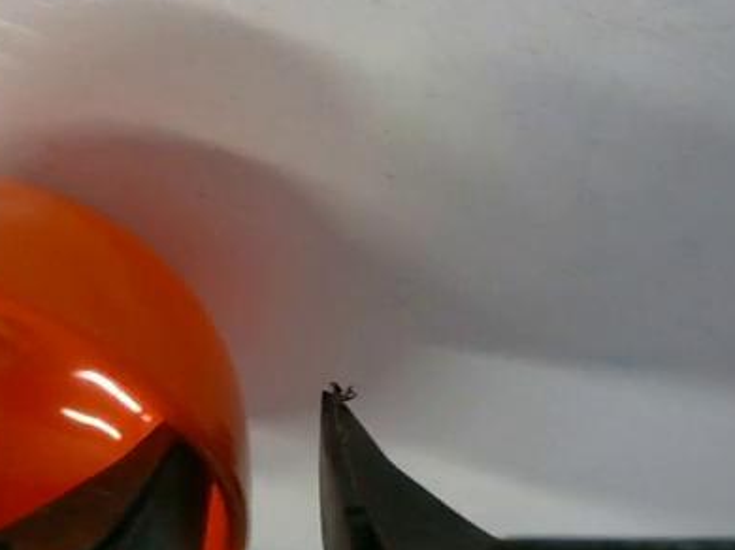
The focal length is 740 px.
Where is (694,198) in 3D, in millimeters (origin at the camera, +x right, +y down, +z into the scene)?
(54, -13, 130)

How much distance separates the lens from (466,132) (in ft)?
0.425

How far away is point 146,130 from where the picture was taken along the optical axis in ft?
0.462

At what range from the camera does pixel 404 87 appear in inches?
4.96

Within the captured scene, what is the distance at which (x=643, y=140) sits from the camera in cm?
12.5

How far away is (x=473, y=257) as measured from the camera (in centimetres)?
14.7

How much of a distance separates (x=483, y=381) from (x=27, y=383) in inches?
4.45

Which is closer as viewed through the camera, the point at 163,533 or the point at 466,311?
the point at 163,533

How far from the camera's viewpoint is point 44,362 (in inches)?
6.99

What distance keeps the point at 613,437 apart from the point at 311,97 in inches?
4.12

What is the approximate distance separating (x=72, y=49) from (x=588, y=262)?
0.103 m

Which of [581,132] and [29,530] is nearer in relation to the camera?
[29,530]

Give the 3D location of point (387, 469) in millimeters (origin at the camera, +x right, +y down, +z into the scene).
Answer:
(3, 27, 102)

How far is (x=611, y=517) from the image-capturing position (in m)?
0.195

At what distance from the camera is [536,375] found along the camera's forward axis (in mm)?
165

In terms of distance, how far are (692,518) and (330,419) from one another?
11.3 cm

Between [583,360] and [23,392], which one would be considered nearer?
[583,360]

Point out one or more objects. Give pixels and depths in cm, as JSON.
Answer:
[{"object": "table", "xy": [521, 63], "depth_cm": 12.0}]
